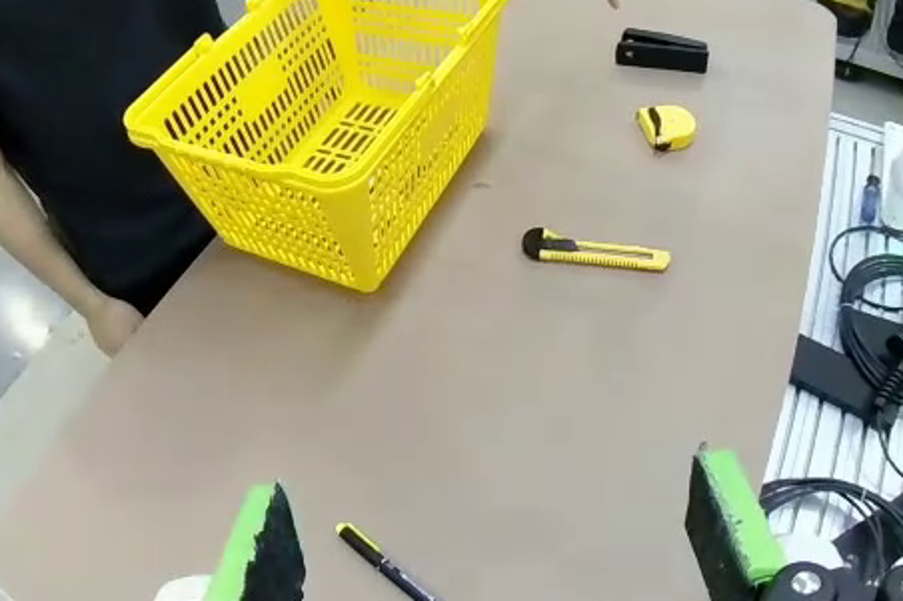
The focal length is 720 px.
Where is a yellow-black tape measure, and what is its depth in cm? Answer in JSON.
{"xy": [670, 124], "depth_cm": 78.1}
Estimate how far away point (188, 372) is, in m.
0.653
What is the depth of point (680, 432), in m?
0.568
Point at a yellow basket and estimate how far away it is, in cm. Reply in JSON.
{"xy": [324, 104], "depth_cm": 85.2}
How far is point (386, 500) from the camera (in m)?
0.557
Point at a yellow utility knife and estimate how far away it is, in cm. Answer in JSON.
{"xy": [594, 254], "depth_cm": 68.7}
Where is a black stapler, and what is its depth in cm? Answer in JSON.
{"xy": [662, 50], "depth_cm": 86.9}
